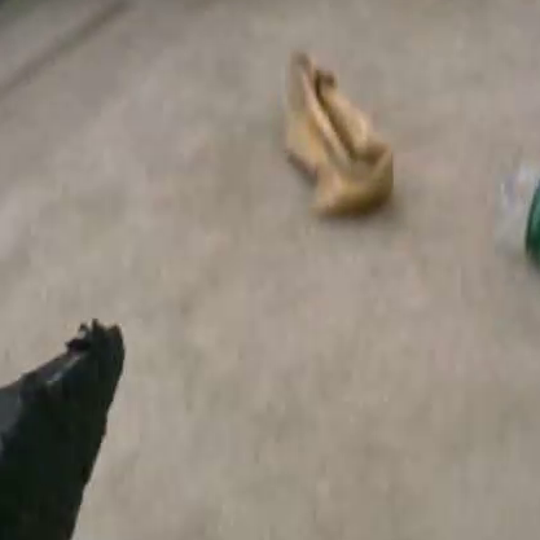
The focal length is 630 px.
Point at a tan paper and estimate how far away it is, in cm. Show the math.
Pixel: (336, 141)
Edges: (293, 53), (368, 212)
Apparent span = √((368 − 293)² + (212 − 53)²) = 176 px
Real span ≈ 16.9 cm
Depth = focal length × real span / apparent span = 630 × 16.9 / 176 = 60.5 cm
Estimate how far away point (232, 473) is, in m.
0.421
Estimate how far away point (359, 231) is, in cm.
57.7
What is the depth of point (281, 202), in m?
0.619
